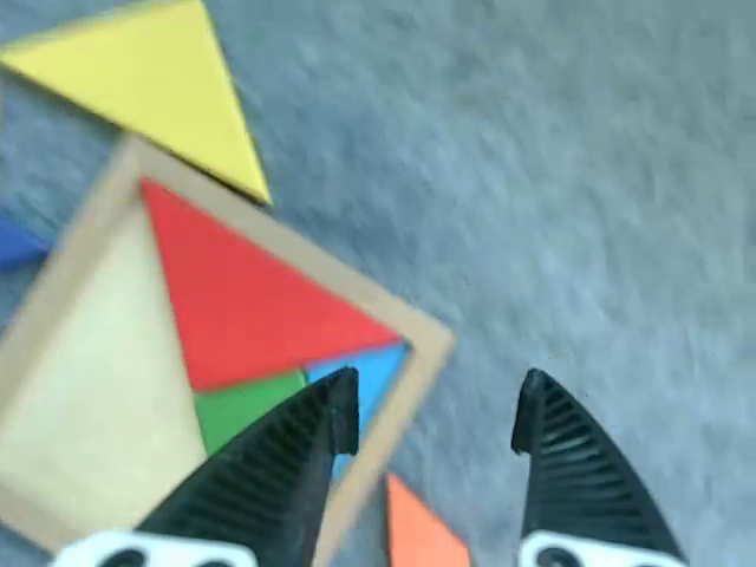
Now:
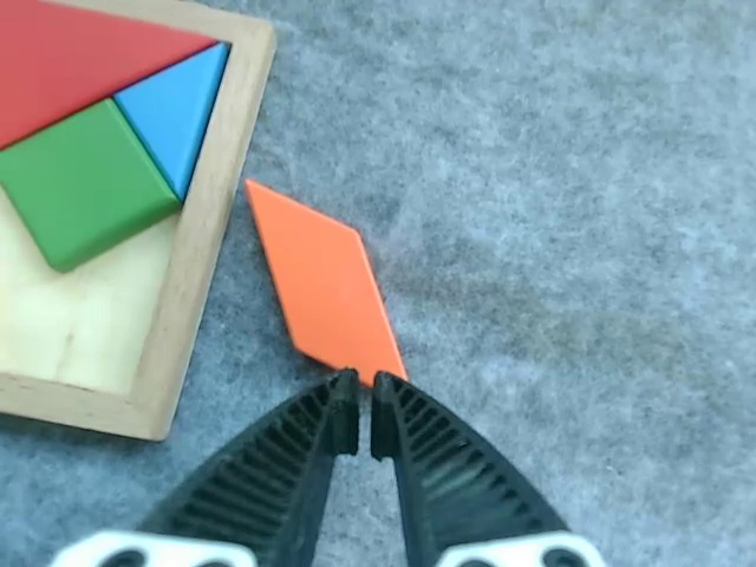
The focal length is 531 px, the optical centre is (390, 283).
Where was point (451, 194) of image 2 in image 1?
hidden
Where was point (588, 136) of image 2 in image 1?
[683, 479]
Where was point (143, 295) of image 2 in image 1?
hidden
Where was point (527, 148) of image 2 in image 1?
hidden
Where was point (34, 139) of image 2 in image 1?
[229, 391]
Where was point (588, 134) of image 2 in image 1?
[684, 477]
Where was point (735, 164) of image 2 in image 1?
out of view
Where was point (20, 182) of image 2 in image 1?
[211, 426]
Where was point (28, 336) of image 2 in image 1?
hidden
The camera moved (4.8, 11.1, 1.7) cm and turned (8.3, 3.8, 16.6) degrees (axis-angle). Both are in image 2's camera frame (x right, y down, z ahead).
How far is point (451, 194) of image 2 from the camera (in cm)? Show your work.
Same point in image 1: hidden, so can't triangulate
Depth by eye ~ 15.8 cm
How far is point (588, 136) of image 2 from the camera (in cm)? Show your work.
Same point in image 1: (683, 479)
Lens distortion: small
Corrected for the turn = (683, 479) rotated by (-8.3, -3.8, -16.6) degrees = (708, 470)
Shift in y = 470 - 136 = 334 px
Pixels from centre = 470 - 283 = 187 px
Depth = (focal length * move down - pixels from centre * move ahead) / shift = (531 * 11.1 - 187 * 1.7) / 334 = (5894.1 - 317.9) / 334 = 5576.2 / 334 = 16.7 cm
